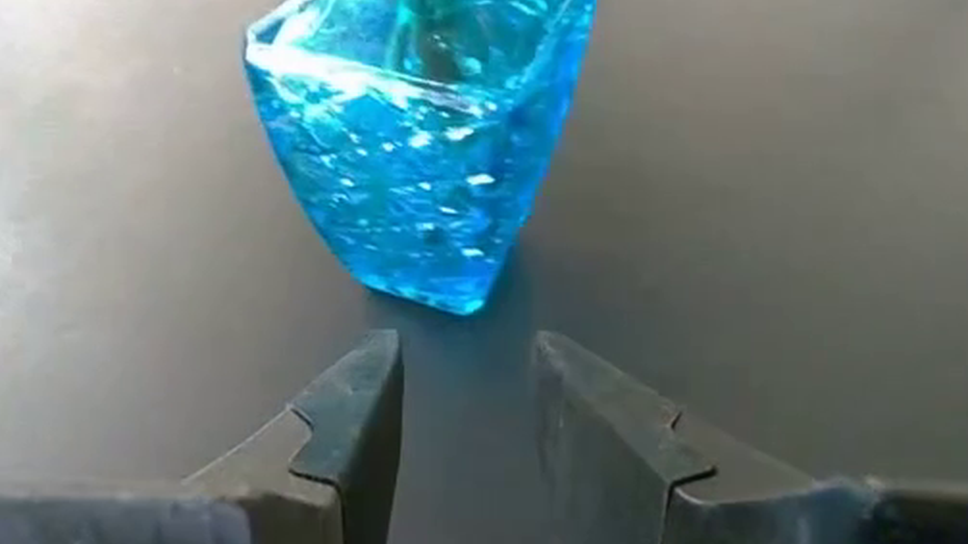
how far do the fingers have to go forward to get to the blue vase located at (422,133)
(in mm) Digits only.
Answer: 38
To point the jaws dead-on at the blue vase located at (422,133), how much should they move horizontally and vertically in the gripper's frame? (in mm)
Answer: left 9, up 34
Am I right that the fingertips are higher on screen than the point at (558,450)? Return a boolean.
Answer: true
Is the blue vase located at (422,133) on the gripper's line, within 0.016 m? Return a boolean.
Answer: false
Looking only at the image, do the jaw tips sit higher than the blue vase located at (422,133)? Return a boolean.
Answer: false
